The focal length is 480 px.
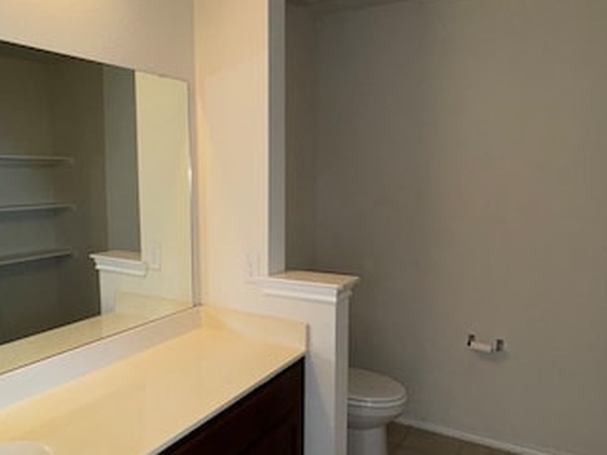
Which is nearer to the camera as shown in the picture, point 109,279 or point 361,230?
point 109,279

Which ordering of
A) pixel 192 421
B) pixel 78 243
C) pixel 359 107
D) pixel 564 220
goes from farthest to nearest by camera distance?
pixel 359 107, pixel 564 220, pixel 78 243, pixel 192 421

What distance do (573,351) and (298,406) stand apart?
145 cm

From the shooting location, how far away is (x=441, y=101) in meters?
2.57

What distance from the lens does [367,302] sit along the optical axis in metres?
2.92

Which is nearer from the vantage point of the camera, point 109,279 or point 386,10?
point 109,279

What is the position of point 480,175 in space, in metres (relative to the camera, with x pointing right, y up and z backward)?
(0.93, 0.28, -2.51)

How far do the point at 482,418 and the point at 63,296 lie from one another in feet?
7.22

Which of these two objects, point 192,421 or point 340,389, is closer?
point 192,421

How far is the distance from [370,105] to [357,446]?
183 cm

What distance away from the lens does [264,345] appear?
1.94 meters

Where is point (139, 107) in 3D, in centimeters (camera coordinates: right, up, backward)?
(-63, 47, -187)

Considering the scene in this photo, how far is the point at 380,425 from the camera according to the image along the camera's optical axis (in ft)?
7.79

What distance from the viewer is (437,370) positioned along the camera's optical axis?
2.75 metres

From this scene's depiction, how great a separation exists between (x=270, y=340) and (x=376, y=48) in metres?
1.74

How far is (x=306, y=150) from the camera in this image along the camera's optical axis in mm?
2938

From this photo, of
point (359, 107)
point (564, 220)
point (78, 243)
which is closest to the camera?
point (78, 243)

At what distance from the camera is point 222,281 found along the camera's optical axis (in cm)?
208

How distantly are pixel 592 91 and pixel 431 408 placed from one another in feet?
6.14

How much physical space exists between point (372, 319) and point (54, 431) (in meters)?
1.92

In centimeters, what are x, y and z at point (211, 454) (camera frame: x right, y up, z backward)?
(-27, -66, -144)

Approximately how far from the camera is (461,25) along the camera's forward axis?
8.11 ft

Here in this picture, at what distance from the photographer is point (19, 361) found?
1499 mm
